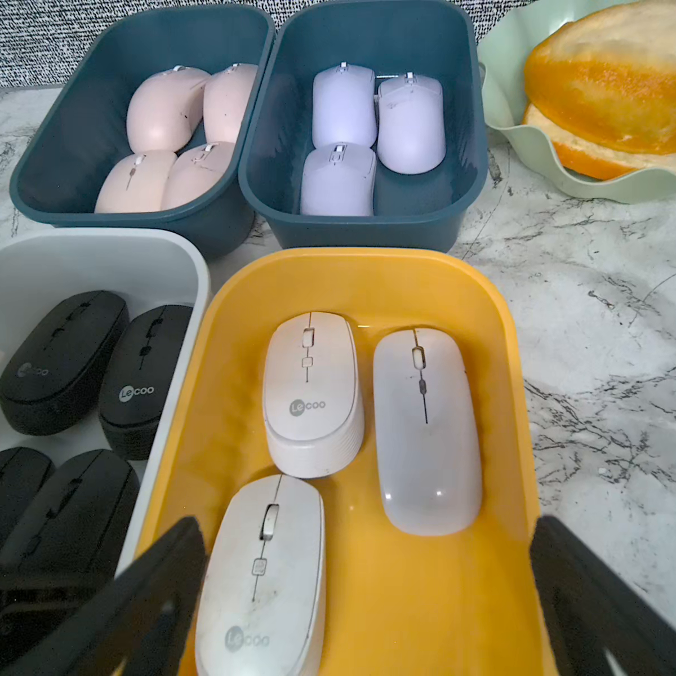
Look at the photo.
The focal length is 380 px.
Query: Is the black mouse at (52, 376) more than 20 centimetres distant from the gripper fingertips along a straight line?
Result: yes
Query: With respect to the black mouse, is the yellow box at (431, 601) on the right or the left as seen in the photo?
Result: right
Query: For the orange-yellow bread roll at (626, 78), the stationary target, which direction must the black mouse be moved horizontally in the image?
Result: right
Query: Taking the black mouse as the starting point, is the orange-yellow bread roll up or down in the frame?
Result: up
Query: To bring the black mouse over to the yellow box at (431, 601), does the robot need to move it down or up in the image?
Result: down
